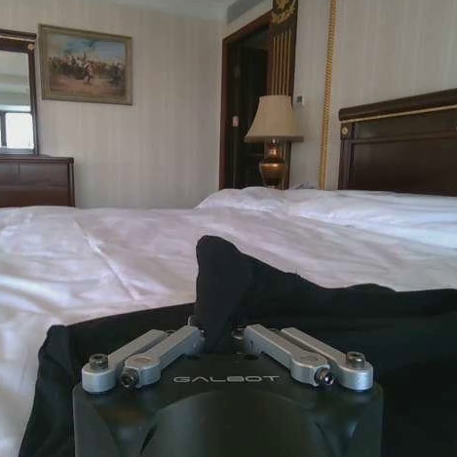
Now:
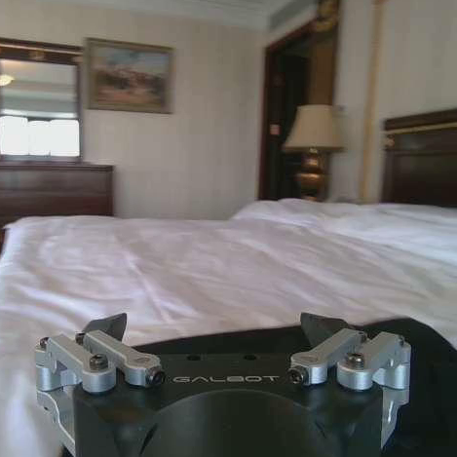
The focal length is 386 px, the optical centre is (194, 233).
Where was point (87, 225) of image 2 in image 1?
[46, 214]
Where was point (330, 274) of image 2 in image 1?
[296, 252]
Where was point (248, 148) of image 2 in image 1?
[210, 140]
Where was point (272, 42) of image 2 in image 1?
[230, 33]
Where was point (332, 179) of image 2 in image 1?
[293, 168]
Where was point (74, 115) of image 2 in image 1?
[28, 107]
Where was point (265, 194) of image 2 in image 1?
[228, 184]
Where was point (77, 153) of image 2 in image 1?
[33, 145]
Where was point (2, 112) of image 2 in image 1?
out of view
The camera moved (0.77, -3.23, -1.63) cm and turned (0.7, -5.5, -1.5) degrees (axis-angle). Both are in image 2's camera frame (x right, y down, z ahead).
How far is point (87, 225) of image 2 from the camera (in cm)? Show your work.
Match in image 1: (46, 214)
Lens distortion: small
Corrected for the turn = (46, 214) rotated by (-0.7, 5.5, 1.5) degrees = (88, 216)
Parallax in y = 216 − 225 = -9 px, too small to triangulate
Depth by eye ≈ 141.2 cm
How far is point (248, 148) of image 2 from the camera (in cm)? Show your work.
Match in image 1: (210, 140)
Lens distortion: small
Corrected for the turn = (210, 140) rotated by (-0.7, 5.5, 1.5) degrees = (250, 145)
Parallax in y = 145 − 148 = -3 px, too small to triangulate
Depth by eye ≈ 402.4 cm
